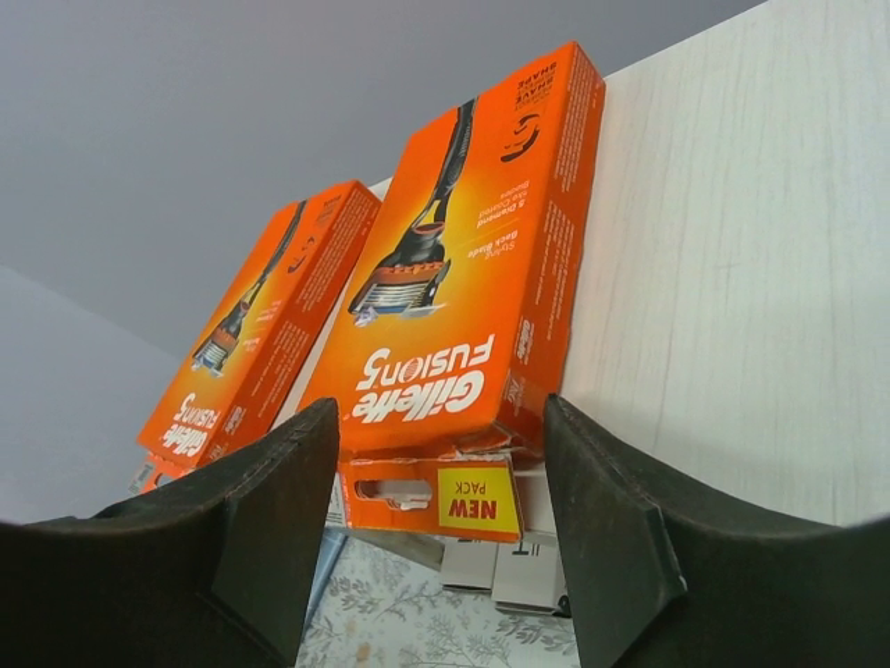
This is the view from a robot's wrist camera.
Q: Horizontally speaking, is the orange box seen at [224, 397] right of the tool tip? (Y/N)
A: N
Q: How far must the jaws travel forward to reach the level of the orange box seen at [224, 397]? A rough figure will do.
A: 3 inches
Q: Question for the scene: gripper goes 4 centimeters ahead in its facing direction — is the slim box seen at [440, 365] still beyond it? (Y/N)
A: N
